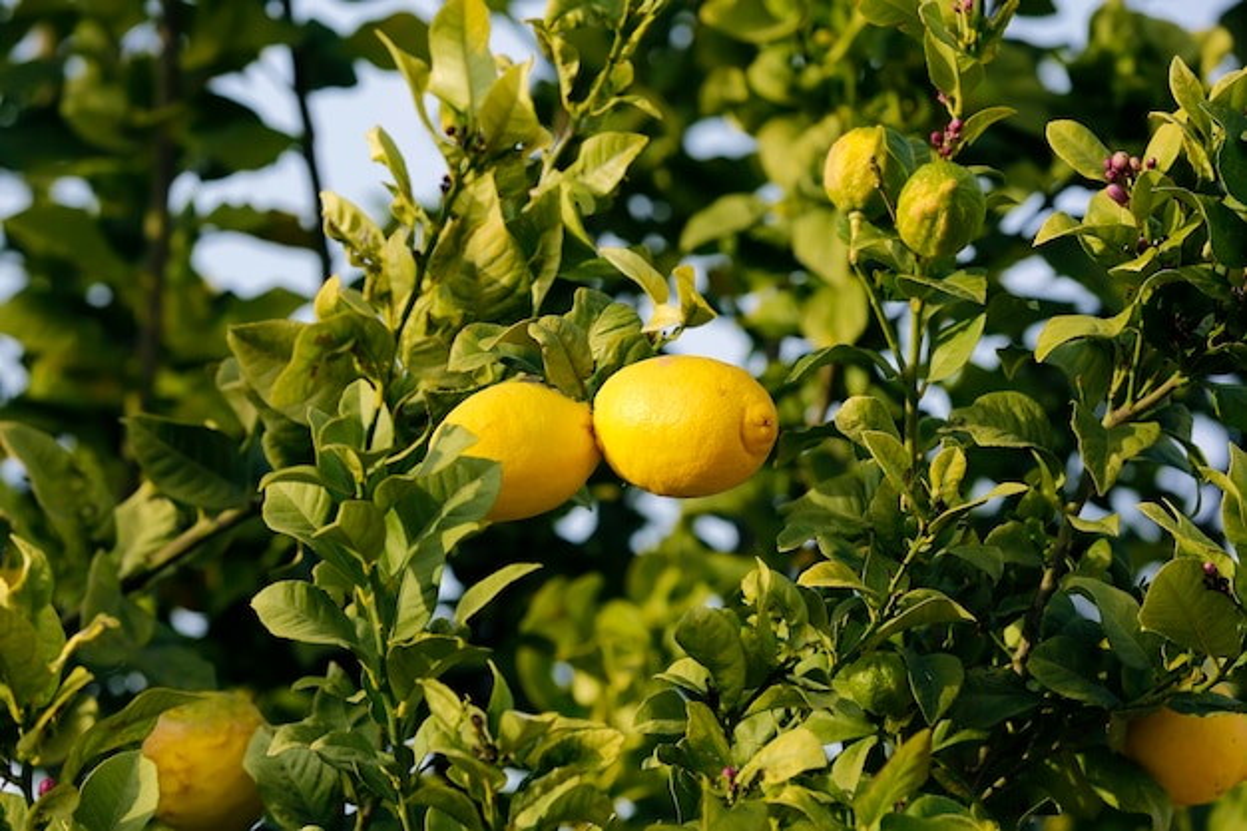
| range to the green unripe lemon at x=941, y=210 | 128.9 cm |
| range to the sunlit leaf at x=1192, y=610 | 125.0 cm |
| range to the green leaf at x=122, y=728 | 134.8 cm |
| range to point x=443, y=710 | 121.8 cm |
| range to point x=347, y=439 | 128.1 cm |
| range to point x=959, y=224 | 129.3 cm |
